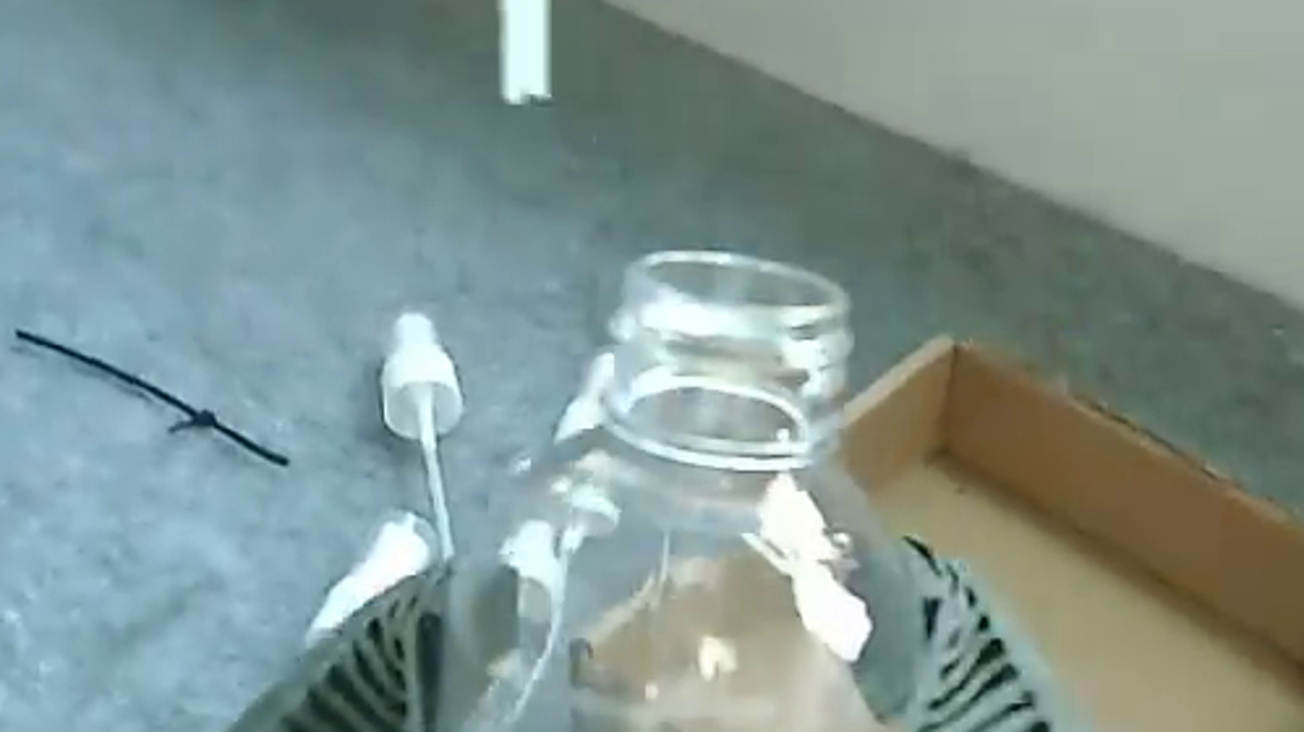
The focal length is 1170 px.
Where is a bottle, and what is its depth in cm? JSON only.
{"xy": [685, 633], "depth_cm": 9.8}
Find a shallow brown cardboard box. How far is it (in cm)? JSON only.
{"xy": [1266, 691], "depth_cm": 30.7}
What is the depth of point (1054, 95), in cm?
47.6
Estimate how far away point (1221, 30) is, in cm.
42.7
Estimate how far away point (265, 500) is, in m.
0.33
